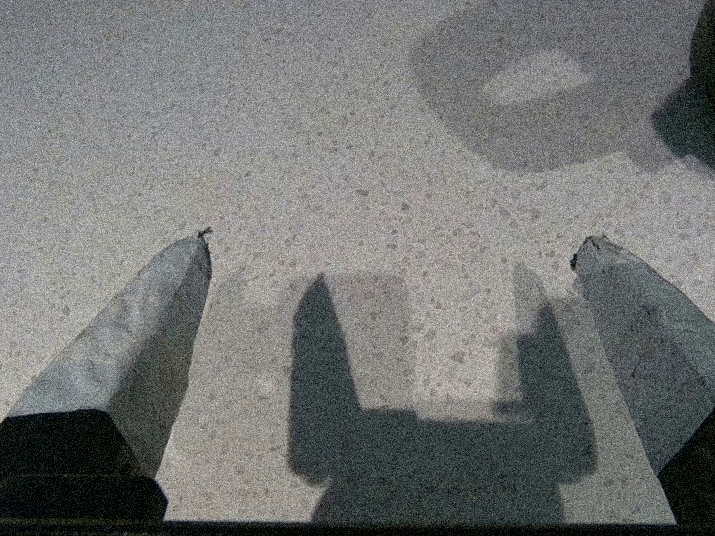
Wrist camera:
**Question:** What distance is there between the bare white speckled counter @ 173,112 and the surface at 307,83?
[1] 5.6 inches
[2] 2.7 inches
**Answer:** [2]

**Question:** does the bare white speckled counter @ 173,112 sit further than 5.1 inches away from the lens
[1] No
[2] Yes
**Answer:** [2]

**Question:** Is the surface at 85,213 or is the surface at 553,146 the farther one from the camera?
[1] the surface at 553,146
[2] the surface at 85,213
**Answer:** [2]

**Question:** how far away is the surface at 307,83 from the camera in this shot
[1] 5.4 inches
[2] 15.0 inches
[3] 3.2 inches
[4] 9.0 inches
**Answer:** [4]

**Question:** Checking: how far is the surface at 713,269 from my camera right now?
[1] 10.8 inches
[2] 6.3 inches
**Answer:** [2]

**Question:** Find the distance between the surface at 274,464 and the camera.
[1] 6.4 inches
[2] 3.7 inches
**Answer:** [1]

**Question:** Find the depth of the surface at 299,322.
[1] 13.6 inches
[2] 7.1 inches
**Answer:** [2]

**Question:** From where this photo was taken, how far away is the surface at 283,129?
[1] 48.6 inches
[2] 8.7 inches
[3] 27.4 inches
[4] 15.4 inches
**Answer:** [2]

